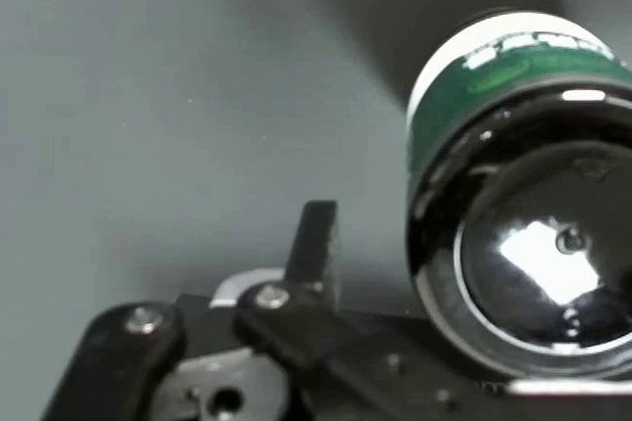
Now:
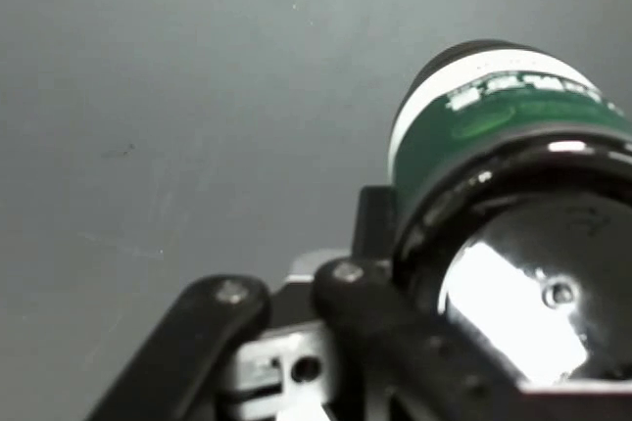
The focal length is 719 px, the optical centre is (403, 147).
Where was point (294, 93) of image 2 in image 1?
out of view
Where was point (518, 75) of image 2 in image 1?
moved
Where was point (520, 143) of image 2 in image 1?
moved
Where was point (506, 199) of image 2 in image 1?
moved
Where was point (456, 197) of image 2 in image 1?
moved
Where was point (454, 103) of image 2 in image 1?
moved
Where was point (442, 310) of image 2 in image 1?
moved
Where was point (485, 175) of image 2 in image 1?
moved
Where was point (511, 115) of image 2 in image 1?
moved
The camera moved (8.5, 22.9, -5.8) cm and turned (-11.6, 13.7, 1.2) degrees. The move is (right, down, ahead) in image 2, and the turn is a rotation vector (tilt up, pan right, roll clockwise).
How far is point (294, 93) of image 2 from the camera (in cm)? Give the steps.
Match in image 1: out of view, so can't triangulate
Depth by eye: about 47.2 cm
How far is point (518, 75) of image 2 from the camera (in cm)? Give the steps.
Match in image 1: it moved, so can't triangulate
Depth by eye: about 16.2 cm
